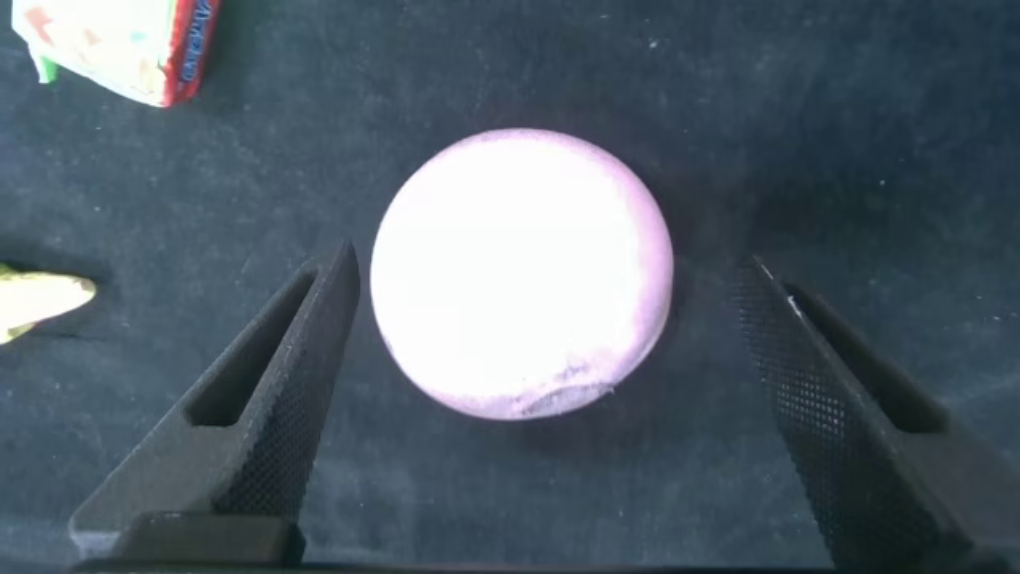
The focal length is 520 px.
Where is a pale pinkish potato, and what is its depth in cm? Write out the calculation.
Pixel: (521, 255)
Endpoints: (370, 274), (671, 274)
Size in the image = 671 − 370 = 301 px
Real size ≈ 6.0 cm
Distance = focal length × real size / size in the image = 520 × 6.0 / 301 = 10.4 cm
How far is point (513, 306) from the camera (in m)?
0.096
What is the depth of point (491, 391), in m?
0.102
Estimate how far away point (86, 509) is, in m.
0.069
